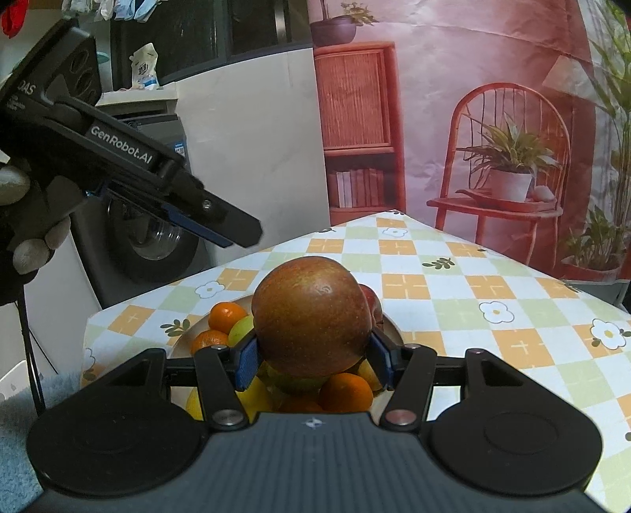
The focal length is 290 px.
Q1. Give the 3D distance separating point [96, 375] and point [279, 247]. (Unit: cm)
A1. 32.1 cm.

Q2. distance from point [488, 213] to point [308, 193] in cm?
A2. 66.6 cm.

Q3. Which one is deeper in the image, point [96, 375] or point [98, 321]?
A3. Point [98, 321].

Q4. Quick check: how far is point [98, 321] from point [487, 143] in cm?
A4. 89.5 cm.

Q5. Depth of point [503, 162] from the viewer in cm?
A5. 63.8 cm.

